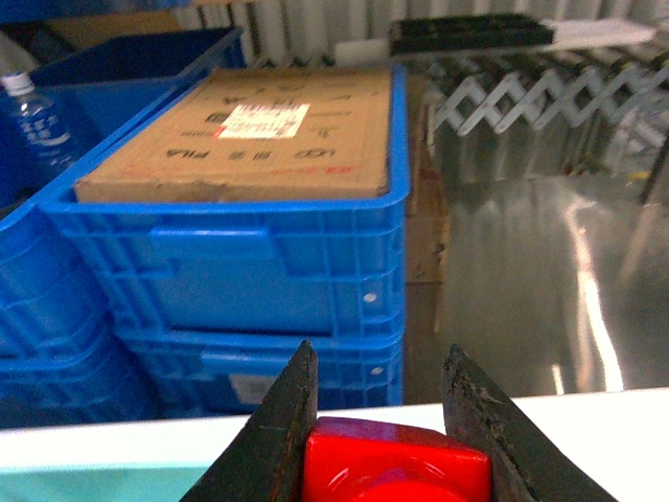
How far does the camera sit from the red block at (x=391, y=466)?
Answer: I'd estimate 7.2 centimeters.
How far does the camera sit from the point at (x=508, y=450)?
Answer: I'd estimate 6.7 centimeters.
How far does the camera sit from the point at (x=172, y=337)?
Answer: I'd estimate 43.7 centimeters.
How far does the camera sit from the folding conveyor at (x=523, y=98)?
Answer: I'd estimate 116.3 centimeters.
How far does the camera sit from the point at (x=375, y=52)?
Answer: I'd estimate 131.6 centimeters.
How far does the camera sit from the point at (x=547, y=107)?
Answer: I'd estimate 119.0 centimeters.
